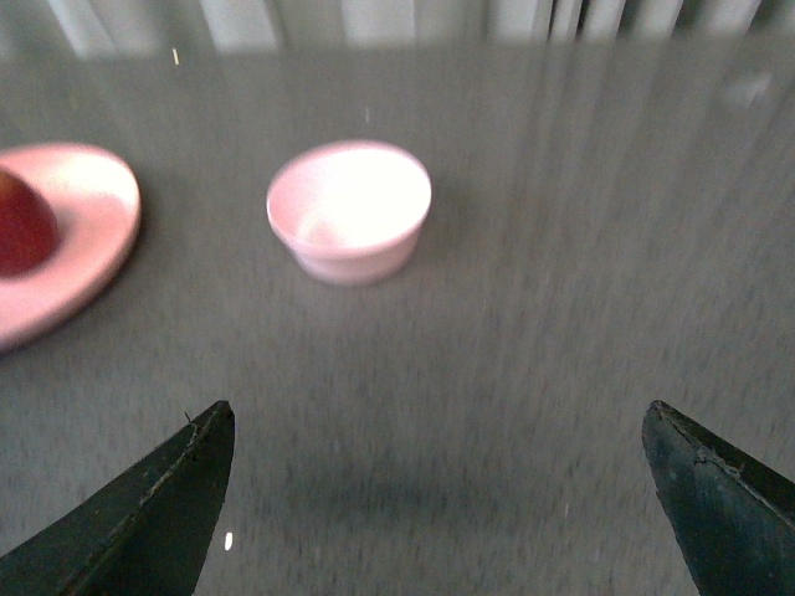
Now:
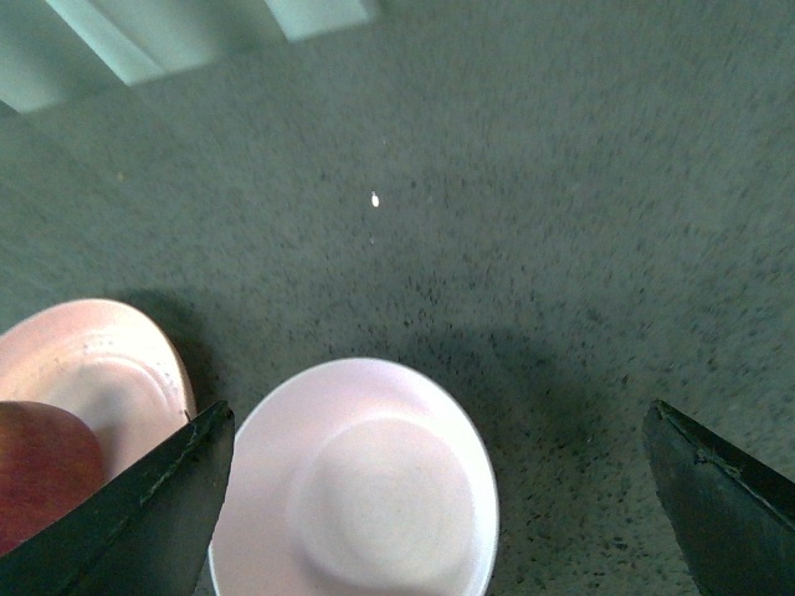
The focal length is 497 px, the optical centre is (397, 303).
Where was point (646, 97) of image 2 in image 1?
[427, 104]
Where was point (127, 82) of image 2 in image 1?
[80, 53]
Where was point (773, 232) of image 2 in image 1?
[471, 156]
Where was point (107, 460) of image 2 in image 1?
[63, 239]
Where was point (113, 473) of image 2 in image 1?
[68, 245]
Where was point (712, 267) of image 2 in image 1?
[443, 166]
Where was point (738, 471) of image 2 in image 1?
on the gripper
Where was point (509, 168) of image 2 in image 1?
[353, 124]
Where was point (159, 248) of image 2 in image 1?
[110, 144]
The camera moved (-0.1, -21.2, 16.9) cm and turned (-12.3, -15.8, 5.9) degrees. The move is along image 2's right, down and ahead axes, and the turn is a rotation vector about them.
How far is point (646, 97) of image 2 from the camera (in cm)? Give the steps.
Match in image 1: (427, 104)
Lens distortion: small
Without the rotation = (427, 104) rotated by (12.3, 15.8, -5.9) degrees = (553, -61)
Disparity in y = -61 - 97 = -158 px
Pixels from centre = -61 - 303 = -364 px
Depth = (focal length * move down - pixels from centre * move ahead) / disparity = (497 * (-21.2) - (-364) * 16.9) / (-158) = (-10536.4 - (-6151.6)) / (-158) = -4384.8 / (-158) = 27.8 cm
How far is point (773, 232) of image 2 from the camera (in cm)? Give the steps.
Match in image 1: (471, 156)
Lens distortion: small
Without the rotation = (471, 156) rotated by (12.3, 15.8, -5.9) degrees = (612, -6)
Disparity in y = -6 - 232 = -238 px
Pixels from centre = -6 - 303 = -309 px
Depth = (focal length * move down - pixels from centre * move ahead) / disparity = (497 * (-21.2) - (-309) * 16.9) / (-238) = (-10536.4 - (-5222.1)) / (-238) = -5314.3 / (-238) = 22.3 cm
